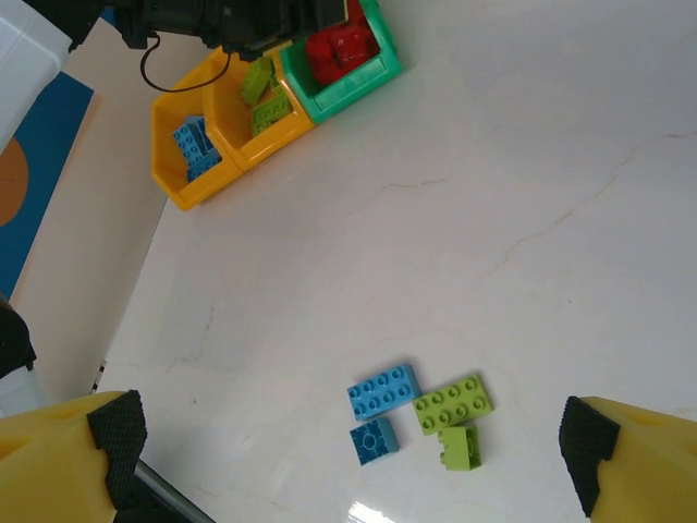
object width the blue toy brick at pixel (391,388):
3.1 cm
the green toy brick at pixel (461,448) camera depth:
32.9 cm
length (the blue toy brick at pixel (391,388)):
6.5 cm
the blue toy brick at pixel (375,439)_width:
3.7 cm
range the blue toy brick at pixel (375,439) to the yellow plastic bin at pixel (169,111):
56.0 cm
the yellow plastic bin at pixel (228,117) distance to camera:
57.3 cm
